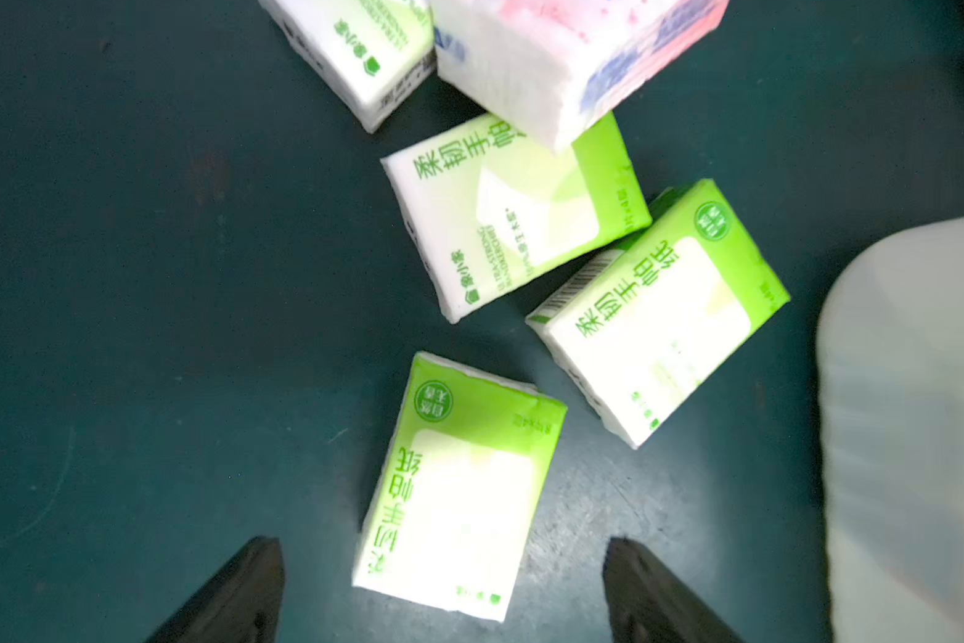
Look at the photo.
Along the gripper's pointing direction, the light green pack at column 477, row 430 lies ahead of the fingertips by 1.7 inches.
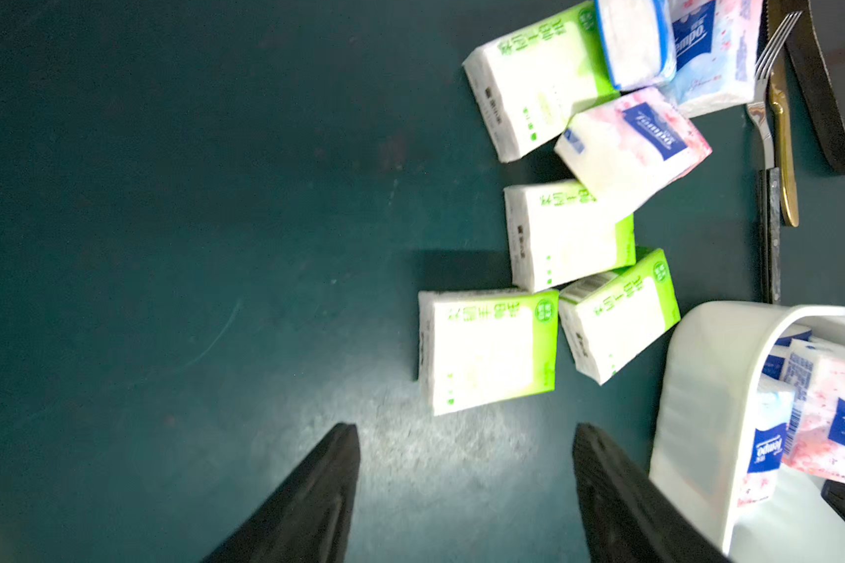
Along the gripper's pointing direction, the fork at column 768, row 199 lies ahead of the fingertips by 7.9 inches.
